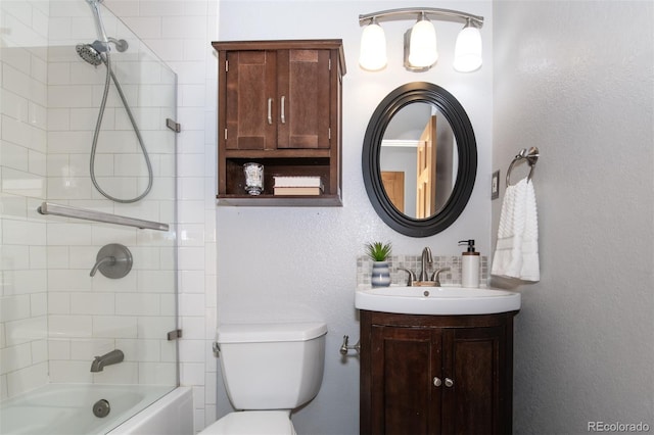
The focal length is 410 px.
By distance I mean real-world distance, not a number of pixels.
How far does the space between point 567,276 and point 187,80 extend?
1.87 metres

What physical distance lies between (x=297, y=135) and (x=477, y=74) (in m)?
0.98

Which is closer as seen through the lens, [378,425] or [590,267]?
[590,267]

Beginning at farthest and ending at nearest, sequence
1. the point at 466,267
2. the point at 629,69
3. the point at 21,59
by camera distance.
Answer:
the point at 466,267, the point at 21,59, the point at 629,69

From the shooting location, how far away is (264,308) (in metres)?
2.01

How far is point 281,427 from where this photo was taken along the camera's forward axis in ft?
4.98

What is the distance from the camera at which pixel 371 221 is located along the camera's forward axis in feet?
6.61

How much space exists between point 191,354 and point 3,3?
1.58 metres

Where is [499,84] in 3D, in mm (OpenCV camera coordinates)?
(813, -630, 1932)

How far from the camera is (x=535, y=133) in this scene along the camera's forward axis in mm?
1549

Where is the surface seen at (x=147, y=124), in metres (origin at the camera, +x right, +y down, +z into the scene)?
(-0.82, -0.43, 1.86)

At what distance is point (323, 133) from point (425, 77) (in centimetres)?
67

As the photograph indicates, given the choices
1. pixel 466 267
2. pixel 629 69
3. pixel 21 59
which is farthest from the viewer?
pixel 466 267

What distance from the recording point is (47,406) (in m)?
1.46

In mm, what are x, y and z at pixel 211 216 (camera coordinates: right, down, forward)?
(-578, -3, 2039)

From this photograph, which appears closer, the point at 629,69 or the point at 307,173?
the point at 629,69

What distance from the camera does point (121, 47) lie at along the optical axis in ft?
5.61

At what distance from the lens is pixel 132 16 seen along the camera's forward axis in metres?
2.07

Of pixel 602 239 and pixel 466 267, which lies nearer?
pixel 602 239

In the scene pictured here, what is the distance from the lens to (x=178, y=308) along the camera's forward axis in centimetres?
203

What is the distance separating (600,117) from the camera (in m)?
1.14

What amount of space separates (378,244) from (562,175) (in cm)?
86

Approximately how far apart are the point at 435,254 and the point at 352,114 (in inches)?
31.7
